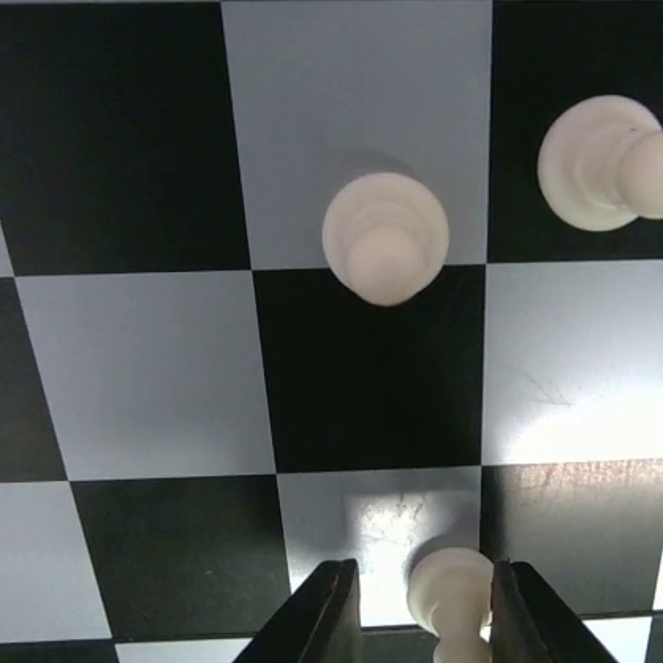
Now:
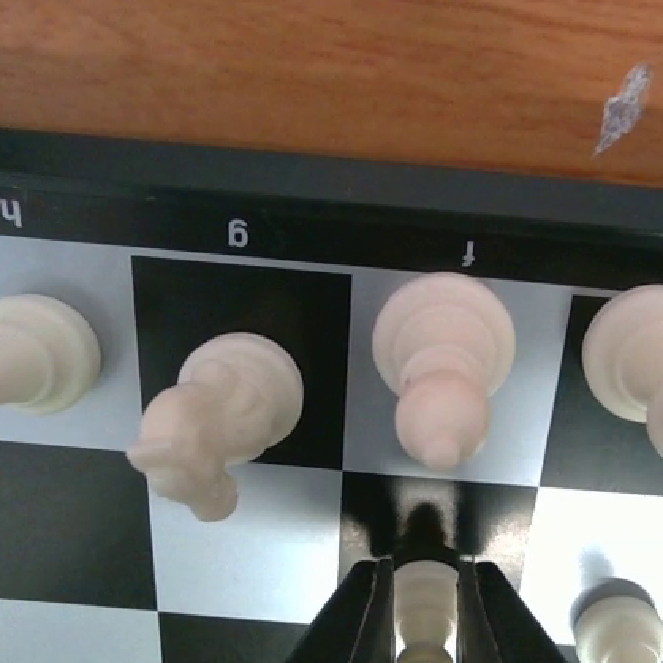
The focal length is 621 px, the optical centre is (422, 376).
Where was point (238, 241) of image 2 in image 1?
out of view
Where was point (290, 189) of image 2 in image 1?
out of view
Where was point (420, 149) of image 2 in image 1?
out of view
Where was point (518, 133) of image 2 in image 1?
out of view
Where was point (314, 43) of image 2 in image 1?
out of view
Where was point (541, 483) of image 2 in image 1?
out of view
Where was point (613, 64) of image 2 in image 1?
out of view
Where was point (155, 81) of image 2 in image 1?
out of view
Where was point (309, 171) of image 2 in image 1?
out of view
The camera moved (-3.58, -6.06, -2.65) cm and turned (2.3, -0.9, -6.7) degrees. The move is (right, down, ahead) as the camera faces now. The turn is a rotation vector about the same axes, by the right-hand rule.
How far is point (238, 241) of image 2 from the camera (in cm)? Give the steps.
Match in image 1: out of view, so can't triangulate
Depth ≈ 8.7 cm
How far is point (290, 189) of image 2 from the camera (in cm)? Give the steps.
Match in image 1: out of view, so can't triangulate
Depth ≈ 8.4 cm
